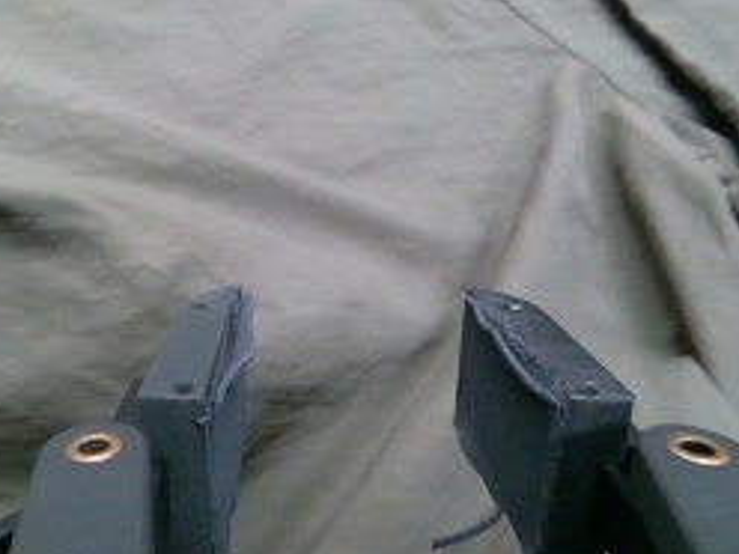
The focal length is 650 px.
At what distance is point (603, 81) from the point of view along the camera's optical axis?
0.24 meters

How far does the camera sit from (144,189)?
14.7cm

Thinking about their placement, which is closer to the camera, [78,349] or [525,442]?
[525,442]

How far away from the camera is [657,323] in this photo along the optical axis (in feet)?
0.61

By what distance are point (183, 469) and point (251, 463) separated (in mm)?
59

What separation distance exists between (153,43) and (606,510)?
0.17m

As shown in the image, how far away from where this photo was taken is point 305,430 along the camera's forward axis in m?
0.13

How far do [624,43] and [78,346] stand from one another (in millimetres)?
244

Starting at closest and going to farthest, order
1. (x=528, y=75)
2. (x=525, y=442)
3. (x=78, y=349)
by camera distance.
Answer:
(x=525, y=442) → (x=78, y=349) → (x=528, y=75)

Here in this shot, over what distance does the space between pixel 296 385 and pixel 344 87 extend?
10.5 cm

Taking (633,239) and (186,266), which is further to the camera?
(633,239)

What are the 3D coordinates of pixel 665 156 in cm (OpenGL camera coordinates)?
(8.7, 3.6, -20.4)

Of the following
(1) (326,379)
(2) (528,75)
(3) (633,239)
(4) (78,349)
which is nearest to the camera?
(4) (78,349)

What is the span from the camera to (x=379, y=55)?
21.7 cm

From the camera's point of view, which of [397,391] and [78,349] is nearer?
[78,349]

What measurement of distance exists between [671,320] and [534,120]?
0.08 meters

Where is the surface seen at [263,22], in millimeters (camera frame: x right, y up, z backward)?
(-34, 81, -207)

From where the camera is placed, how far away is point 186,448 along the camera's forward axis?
2.70 inches

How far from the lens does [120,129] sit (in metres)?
0.15

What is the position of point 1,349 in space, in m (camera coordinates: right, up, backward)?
(-0.059, -0.012, -0.097)

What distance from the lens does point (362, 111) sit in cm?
19.8

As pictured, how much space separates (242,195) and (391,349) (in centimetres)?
5.3

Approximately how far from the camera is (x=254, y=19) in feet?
0.68
